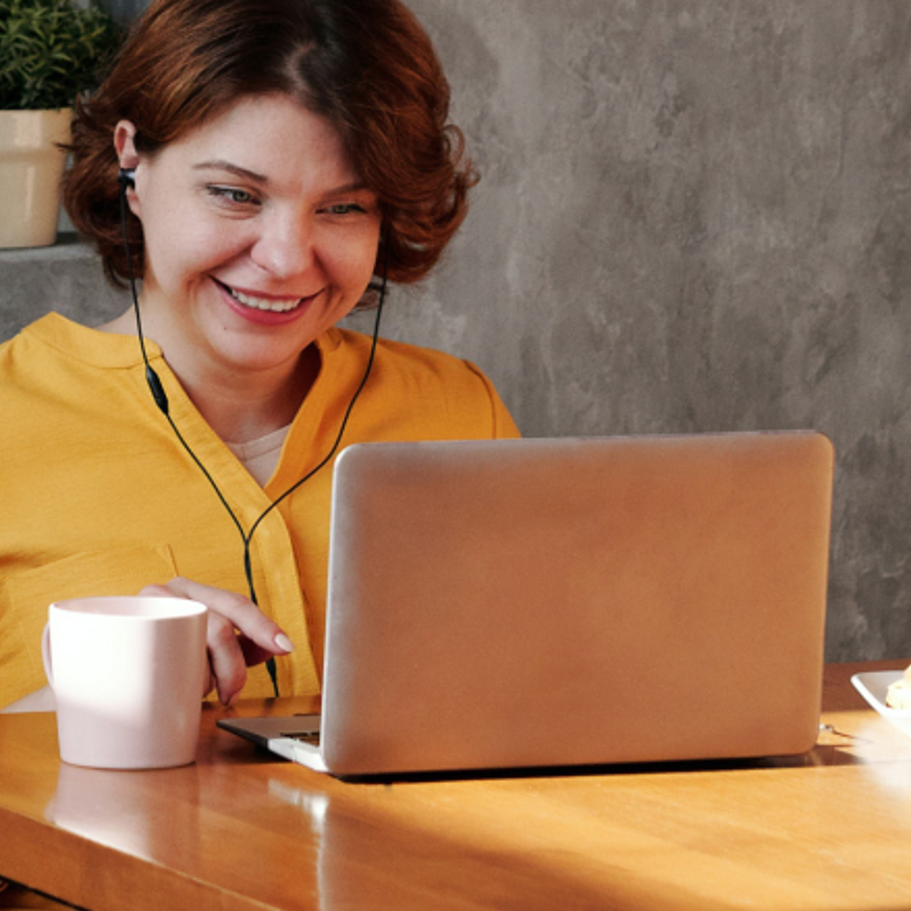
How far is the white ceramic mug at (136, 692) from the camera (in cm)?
341.5
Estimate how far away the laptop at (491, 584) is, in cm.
339.9
